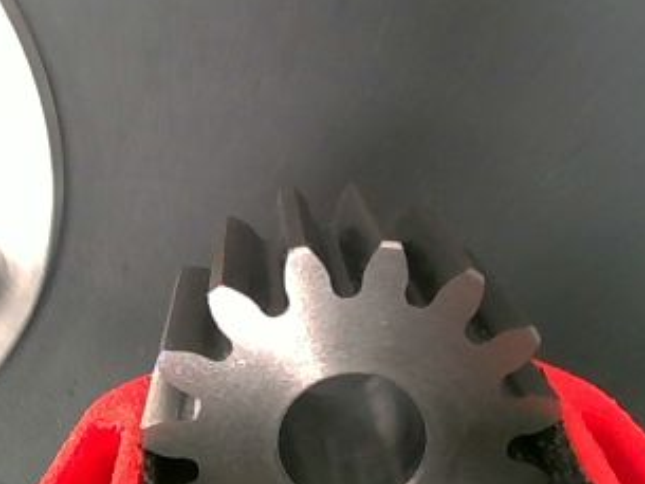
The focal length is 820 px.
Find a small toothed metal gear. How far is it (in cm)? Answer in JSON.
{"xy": [333, 480], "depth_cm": 8.5}
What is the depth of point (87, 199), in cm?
15.7
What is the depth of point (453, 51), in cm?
14.8
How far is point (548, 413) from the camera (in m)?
0.08
